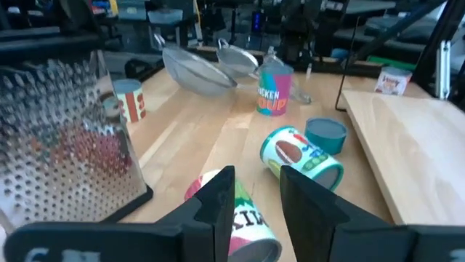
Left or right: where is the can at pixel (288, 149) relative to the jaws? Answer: Right
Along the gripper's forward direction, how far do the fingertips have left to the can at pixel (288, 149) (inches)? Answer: 6.4 inches
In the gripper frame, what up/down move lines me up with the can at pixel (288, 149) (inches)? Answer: Down 2.3 inches
